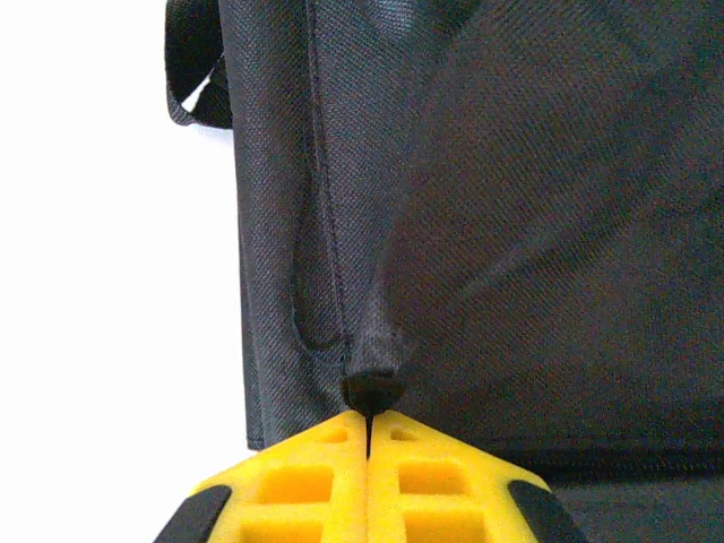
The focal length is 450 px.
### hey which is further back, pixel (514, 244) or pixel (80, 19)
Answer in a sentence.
That's pixel (80, 19).

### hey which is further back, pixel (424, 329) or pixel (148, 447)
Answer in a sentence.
That's pixel (148, 447).

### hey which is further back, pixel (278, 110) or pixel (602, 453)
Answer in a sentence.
That's pixel (602, 453).

